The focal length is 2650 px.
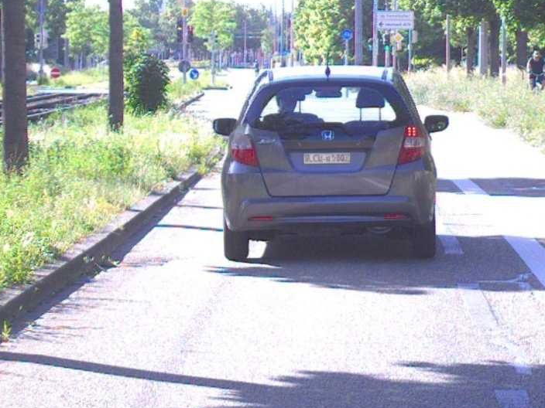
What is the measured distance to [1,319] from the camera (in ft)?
49.4

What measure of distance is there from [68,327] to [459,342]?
2483 millimetres

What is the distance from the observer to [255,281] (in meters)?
19.0

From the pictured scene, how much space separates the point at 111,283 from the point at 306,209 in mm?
1609

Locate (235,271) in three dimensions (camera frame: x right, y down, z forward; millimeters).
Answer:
(-274, 501, 19859)

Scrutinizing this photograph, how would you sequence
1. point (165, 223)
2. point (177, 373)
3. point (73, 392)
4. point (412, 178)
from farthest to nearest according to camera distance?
point (165, 223)
point (412, 178)
point (177, 373)
point (73, 392)

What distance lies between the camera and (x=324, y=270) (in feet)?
64.9

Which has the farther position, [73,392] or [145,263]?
[145,263]

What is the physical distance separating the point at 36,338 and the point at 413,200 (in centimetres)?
513

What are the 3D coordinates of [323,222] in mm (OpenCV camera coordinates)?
(382, 139, 19657)

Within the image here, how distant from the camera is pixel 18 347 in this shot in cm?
1468

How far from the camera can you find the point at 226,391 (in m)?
12.7

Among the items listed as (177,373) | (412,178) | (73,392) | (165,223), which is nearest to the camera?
(73,392)

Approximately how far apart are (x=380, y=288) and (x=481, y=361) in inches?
175

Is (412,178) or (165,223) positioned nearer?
(412,178)

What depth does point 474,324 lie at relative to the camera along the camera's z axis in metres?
15.8

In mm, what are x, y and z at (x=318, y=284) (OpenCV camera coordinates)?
(323, 564, 18730)

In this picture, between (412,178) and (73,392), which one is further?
(412,178)

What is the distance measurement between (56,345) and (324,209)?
16.8ft

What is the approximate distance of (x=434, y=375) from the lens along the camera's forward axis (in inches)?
522

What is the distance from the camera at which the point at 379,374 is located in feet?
43.7

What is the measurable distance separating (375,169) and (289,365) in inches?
238

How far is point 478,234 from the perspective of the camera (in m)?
24.2
